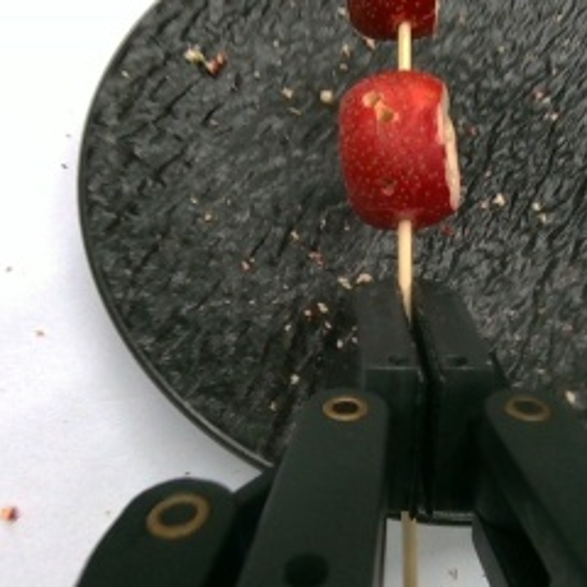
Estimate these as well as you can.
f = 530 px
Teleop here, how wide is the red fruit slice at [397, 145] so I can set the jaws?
2.1 cm

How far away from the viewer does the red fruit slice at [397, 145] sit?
9.2 cm

